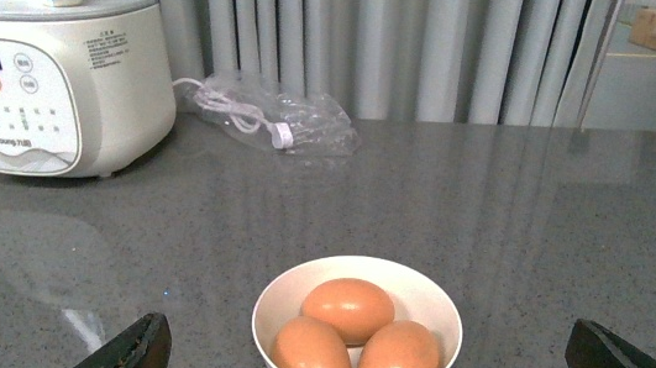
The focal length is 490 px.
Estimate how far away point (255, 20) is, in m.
0.668
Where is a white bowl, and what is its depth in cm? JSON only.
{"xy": [420, 299], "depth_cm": 31.2}
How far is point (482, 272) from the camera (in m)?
0.404
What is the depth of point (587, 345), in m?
0.095
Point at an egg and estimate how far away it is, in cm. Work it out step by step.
Location: (400, 357)
Edges: (358, 365), (439, 349)
Apparent size = √((439 - 358)² + (365 - 349)²) = 83 px
Physical size ≈ 4.6 cm
Distance = focal length × physical size / apparent size = 490 × 4.6 / 83 = 27.2 cm
